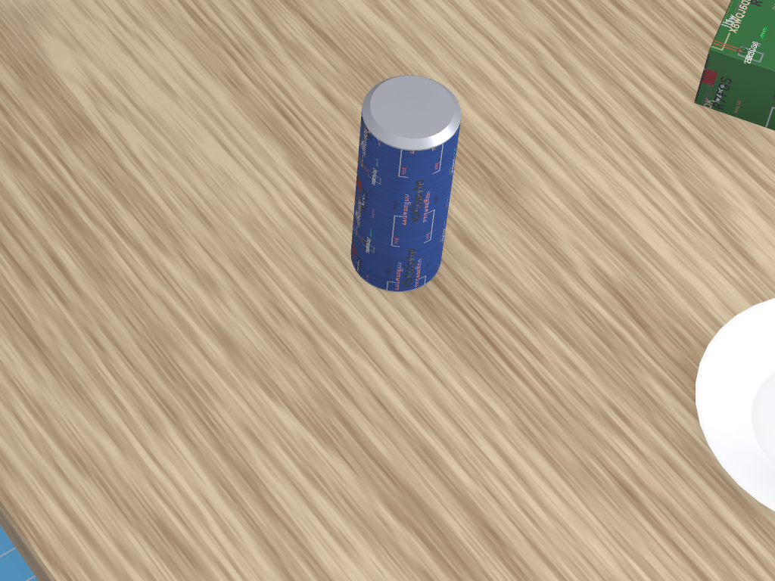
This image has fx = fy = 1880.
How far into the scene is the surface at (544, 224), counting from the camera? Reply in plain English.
The scene depth at the surface at (544, 224) is 1129 millimeters.

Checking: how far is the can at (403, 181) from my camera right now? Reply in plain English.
The distance between the camera and the can at (403, 181) comes out to 1008 millimeters.

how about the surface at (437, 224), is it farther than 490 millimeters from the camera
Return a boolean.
True

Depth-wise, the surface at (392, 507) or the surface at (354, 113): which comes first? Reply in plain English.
Between the surface at (392, 507) and the surface at (354, 113), the one that comes first in depth is the surface at (392, 507).

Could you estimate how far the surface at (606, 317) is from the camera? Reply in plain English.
The range from the camera to the surface at (606, 317) is 1091 millimeters.

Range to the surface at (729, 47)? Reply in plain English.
Along the camera's viewing axis, the surface at (729, 47) is 1157 millimeters out.

